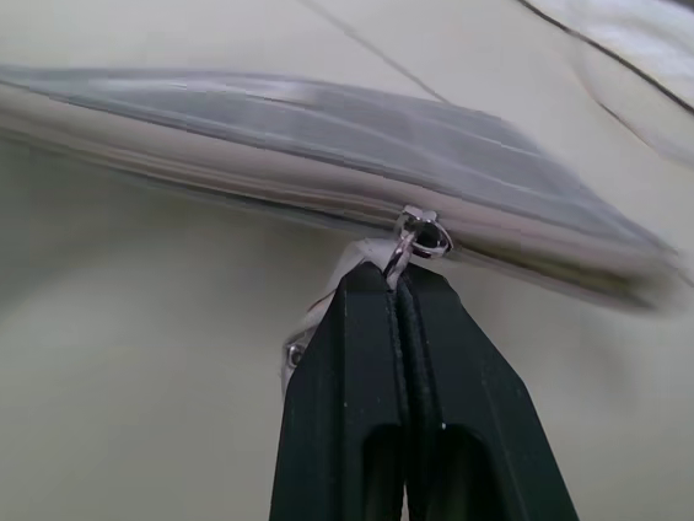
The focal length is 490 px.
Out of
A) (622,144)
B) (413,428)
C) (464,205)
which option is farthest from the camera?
(622,144)

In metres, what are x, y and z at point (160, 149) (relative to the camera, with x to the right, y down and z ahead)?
(-0.036, -0.021, 0.091)

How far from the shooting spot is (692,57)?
25.5 cm

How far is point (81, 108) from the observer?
9.3 centimetres

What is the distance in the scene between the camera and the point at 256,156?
0.301 feet

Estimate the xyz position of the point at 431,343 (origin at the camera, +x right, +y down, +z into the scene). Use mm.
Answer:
(12, 11, 68)

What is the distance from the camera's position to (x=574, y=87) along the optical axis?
0.264 meters

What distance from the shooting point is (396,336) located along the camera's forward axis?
71mm

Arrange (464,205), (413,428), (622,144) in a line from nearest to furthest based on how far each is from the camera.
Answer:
(413,428), (464,205), (622,144)

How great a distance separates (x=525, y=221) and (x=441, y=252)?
0.057 feet

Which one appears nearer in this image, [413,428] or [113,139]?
[413,428]

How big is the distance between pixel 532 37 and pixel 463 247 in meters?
0.250

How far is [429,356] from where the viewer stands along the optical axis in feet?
0.216

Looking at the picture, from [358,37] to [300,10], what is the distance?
37mm

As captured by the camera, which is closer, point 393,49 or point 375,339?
point 375,339

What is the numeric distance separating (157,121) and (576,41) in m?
0.288

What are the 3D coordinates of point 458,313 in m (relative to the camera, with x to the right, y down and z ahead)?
(0.017, 0.008, 0.074)

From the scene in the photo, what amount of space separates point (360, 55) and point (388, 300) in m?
0.204

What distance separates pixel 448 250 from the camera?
0.090 m

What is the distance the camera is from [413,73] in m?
0.246

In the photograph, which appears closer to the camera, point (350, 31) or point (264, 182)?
point (264, 182)

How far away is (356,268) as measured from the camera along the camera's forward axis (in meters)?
0.084

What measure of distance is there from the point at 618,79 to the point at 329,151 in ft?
0.827
